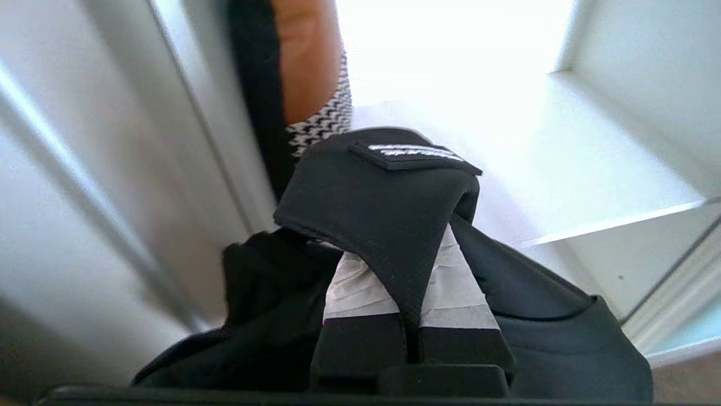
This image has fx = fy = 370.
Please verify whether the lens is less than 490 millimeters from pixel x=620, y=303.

no

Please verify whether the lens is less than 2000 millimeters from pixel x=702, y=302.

yes

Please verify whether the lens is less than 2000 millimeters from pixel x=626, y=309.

yes

